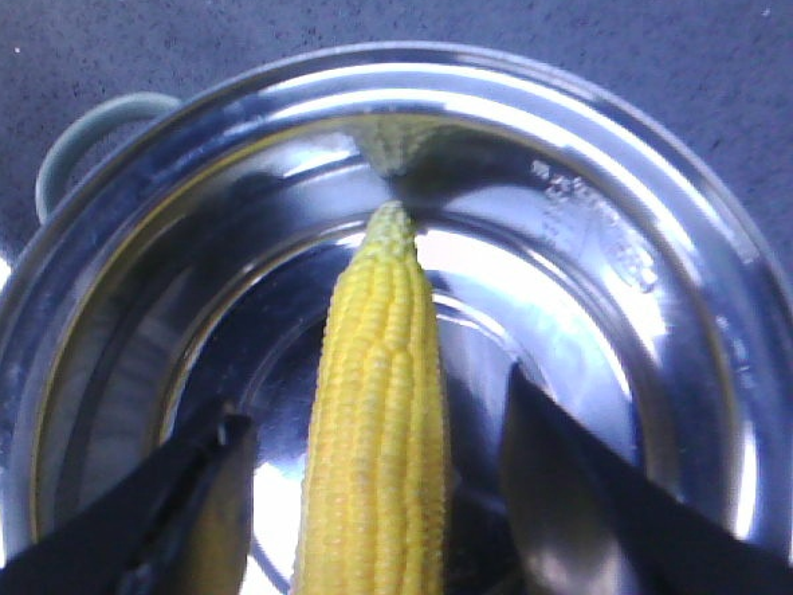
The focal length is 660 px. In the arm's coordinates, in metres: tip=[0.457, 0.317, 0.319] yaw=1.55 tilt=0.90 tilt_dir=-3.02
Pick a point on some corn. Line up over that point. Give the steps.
Corn: pixel (373, 504)
Going straight down, the gripper lands at: (437, 527)
Gap right in the picture ≈ -0.018 m
Gap up in the picture ≈ 0.006 m
Picture right, in the arm's axes = (cos(yaw), sin(yaw)) = (cos(1.55), sin(1.55)) = (0.021, 1.000)
Picture up, in the arm's axes = (-sin(yaw), cos(yaw)) = (-1.000, 0.021)
Move = gap right × picture right + gap up × picture up = -0.018 × (0.021, 1.000) + 0.006 × (-1.000, 0.021) = (-0.006, -0.018) m
Target = tip + move = (0.457, 0.317) + (-0.006, -0.018) = (0.451, 0.299) m
Length of the move = √((-0.006)² + (-0.018)²) = 0.019 m
Lined up to begin with (within 0.02 m)? 0.019 < 0.02, so yes
